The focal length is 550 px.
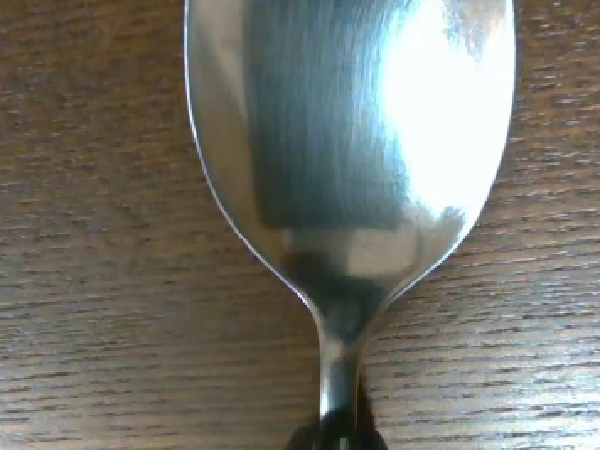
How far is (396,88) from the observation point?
7.5 centimetres

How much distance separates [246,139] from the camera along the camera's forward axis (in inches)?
3.11

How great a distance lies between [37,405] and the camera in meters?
0.10

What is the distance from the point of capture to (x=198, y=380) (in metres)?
0.10

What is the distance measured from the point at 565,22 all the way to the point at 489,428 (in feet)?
0.21

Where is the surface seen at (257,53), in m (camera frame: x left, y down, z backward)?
(0.006, -0.023, -0.077)

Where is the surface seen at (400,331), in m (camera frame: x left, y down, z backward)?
(-0.017, 0.018, -0.089)

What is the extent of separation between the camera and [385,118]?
0.08 metres

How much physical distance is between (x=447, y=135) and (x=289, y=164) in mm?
23

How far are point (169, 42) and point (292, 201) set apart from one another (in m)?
0.03

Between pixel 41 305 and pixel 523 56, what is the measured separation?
3.43 inches

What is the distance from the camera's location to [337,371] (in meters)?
0.09

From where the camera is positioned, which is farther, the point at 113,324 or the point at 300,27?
the point at 113,324

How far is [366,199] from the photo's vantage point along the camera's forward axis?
0.08 meters

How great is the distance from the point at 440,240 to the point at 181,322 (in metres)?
0.05

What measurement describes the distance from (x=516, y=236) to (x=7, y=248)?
0.08m

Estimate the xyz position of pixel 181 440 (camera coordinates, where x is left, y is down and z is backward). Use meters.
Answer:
(0.022, 0.040, -0.099)

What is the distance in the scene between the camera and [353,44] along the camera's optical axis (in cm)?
7.4

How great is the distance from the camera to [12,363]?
0.10 metres
